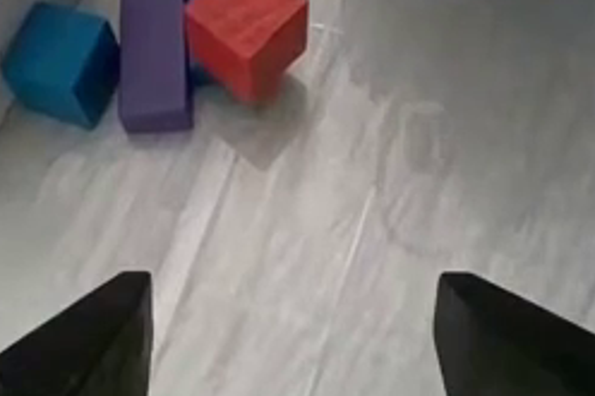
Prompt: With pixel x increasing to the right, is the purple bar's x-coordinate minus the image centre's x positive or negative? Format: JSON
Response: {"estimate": "negative"}

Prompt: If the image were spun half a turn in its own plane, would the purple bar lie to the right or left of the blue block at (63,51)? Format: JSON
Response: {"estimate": "left"}

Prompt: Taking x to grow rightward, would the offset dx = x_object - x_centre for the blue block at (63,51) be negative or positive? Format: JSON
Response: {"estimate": "negative"}

